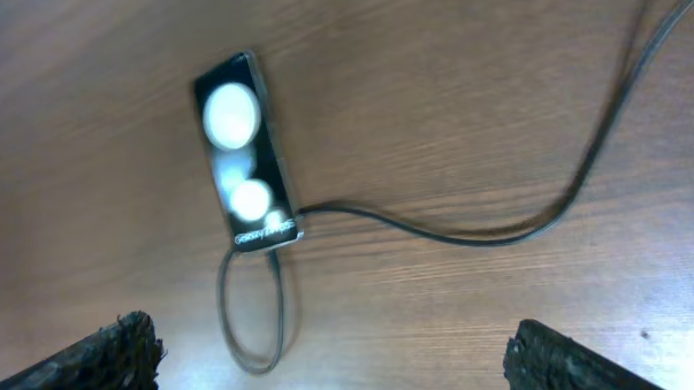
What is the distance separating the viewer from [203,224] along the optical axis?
359 mm

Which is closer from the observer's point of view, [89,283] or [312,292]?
[312,292]

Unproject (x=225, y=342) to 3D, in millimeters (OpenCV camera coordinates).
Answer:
(-120, 145, 362)

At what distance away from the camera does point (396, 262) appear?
0.286 m

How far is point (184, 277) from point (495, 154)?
0.312 metres

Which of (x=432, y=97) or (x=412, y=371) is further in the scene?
(x=412, y=371)

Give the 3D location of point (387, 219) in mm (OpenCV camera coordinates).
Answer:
(30, 18, 283)

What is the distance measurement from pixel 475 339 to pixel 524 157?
0.133m

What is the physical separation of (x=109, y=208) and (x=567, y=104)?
44.7 centimetres

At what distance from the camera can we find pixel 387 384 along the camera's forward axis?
0.299 metres

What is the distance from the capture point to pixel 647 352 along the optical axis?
22.9 cm

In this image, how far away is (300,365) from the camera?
0.330 m

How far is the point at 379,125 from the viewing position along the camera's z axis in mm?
281

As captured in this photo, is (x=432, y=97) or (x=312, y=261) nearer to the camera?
(x=432, y=97)

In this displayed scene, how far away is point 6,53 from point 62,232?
0.789ft

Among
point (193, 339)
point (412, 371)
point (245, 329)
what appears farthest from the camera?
point (193, 339)

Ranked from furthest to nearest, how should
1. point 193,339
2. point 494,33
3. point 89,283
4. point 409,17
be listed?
point 89,283 → point 193,339 → point 409,17 → point 494,33

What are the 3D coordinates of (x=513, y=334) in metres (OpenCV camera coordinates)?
(0.115, 0.096, 0.258)

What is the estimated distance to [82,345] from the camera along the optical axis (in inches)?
2.79

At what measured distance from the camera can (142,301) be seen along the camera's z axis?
40.4cm

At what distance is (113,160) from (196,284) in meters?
0.168

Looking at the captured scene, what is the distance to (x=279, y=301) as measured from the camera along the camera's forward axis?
1.088ft

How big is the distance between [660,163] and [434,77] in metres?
0.143
